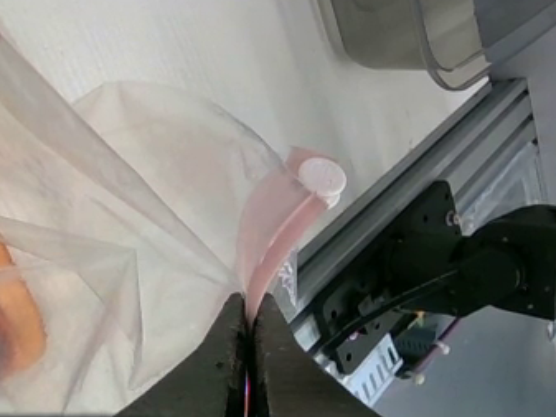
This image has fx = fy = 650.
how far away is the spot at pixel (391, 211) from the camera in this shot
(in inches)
Looks like 21.4 inches.
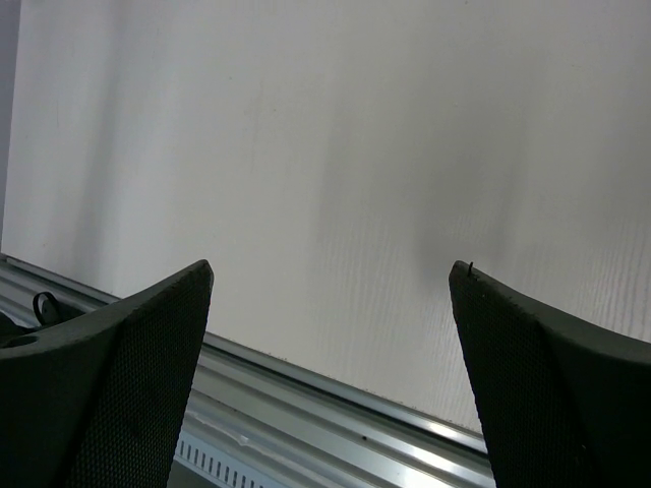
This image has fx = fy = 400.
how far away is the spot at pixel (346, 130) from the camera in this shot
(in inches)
Looks like 13.9 inches.
